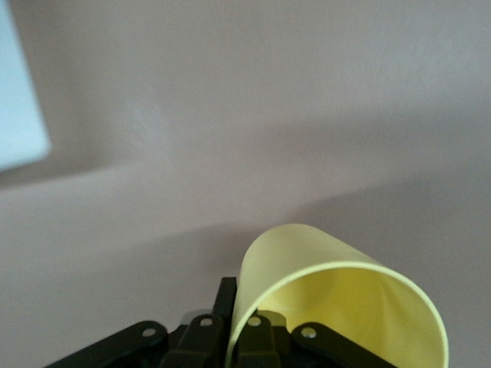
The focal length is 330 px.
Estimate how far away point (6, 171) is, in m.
0.24
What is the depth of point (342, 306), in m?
0.19
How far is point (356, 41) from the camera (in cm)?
23.8
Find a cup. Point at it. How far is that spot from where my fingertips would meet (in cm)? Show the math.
Where the fingertips would meet: at (238, 310), depth ≈ 16.4 cm
Cup: at (341, 301), depth ≈ 18.7 cm
Forward = object depth − fingertip depth = 18.7 − 16.4 = 2.3 cm
Right of the fingertips ≈ 5.8 cm
Down from the fingertips ≈ 0.4 cm
Distance = √(forward² + right² + down²) = √(2.3² + 5.8² + 0.4²) = 6.3 cm
